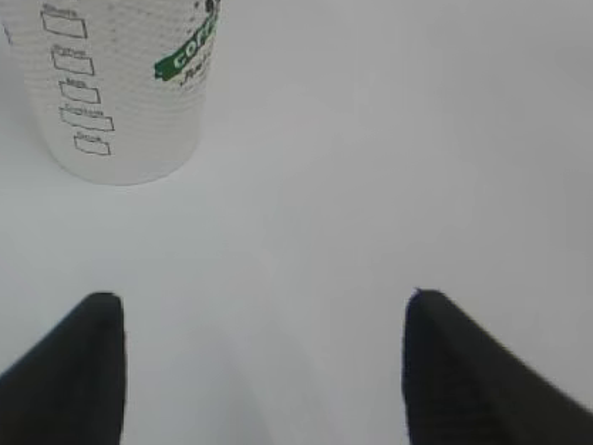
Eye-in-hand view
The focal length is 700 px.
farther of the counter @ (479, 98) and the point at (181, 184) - The counter @ (479, 98).
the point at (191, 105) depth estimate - 223 mm.
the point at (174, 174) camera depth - 243 mm.
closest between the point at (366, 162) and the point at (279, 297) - The point at (279, 297).
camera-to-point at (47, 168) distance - 237 mm.
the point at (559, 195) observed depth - 257 mm.
